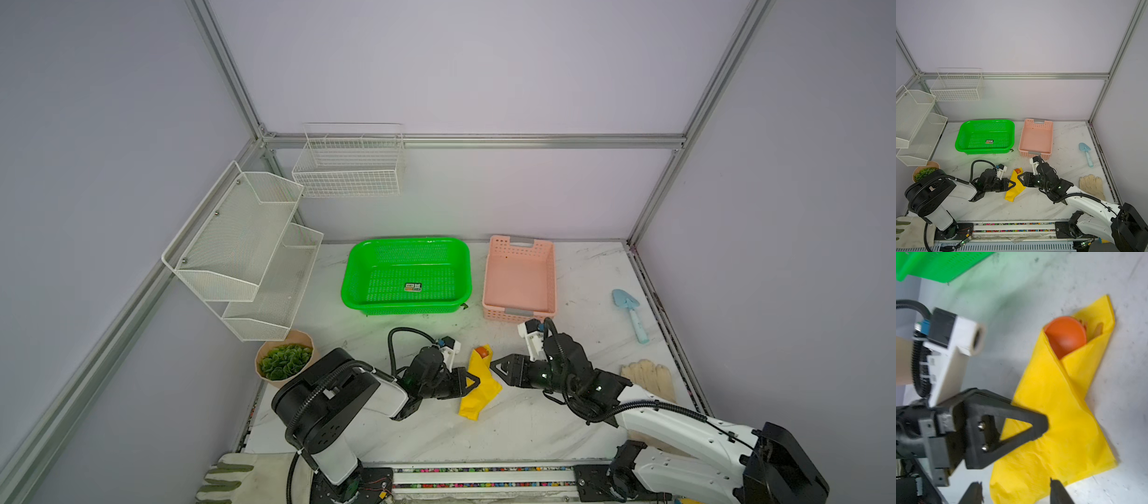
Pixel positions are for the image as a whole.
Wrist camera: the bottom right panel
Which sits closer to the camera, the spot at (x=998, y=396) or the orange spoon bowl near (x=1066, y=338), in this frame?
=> the orange spoon bowl near (x=1066, y=338)
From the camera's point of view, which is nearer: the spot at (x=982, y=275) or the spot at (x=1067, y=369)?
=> the spot at (x=1067, y=369)
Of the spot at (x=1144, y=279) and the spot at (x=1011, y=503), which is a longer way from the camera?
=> the spot at (x=1011, y=503)
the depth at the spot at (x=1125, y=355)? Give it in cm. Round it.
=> about 15 centimeters
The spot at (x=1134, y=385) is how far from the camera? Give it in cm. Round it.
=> about 14 centimeters
